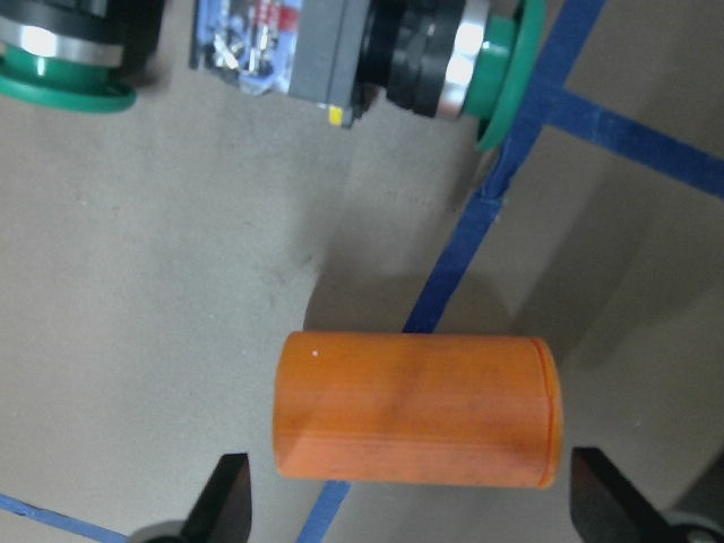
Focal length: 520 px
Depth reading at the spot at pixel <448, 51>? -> 11.6 centimeters
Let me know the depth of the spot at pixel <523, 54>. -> 11.2 centimeters
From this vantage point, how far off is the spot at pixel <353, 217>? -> 16.7 centimeters
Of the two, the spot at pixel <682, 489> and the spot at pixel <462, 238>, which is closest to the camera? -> the spot at pixel <462, 238>
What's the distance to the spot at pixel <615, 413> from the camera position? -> 19.0 centimeters
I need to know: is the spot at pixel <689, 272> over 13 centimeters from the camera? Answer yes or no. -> yes
